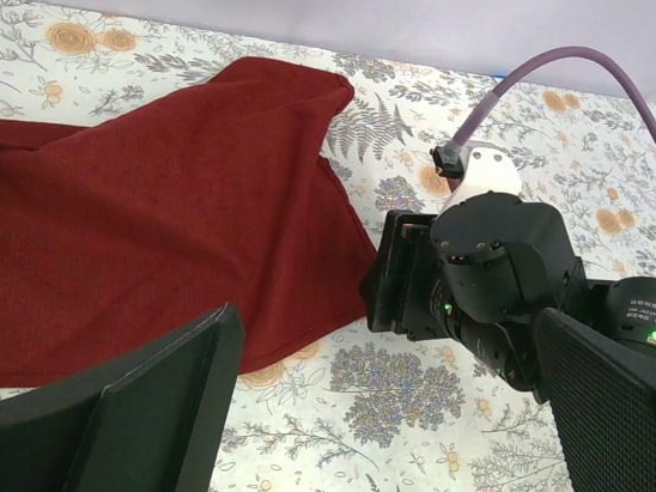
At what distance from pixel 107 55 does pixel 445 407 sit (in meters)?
0.461

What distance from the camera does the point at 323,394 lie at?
433 mm

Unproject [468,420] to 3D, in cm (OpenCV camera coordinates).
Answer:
(13.0, 16.1, 46.0)

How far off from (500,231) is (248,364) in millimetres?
245

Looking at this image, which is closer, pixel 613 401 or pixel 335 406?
pixel 613 401

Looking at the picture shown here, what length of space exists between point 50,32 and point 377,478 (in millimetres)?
497

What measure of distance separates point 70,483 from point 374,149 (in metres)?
0.523

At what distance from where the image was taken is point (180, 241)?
16.85 inches

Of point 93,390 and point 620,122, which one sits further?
point 620,122

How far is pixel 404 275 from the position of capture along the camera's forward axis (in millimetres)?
388

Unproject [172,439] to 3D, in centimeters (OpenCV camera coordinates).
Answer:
(-3.1, 3.9, 10.9)

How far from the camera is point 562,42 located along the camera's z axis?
2.198 ft

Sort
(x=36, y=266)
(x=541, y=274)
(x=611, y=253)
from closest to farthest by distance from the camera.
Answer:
(x=541, y=274)
(x=36, y=266)
(x=611, y=253)

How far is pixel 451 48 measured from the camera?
2.152ft

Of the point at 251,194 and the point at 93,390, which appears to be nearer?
the point at 93,390

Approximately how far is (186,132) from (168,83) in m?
0.097

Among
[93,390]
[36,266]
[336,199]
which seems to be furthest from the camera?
[336,199]

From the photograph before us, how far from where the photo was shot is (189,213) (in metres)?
0.434

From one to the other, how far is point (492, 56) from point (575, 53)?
1.224 ft

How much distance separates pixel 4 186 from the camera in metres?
0.398

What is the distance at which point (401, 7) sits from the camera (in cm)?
58.3

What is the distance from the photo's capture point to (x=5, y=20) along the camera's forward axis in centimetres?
50.3

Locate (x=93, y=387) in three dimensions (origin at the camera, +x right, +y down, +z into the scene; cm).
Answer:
(-3.9, 2.4, 9.2)
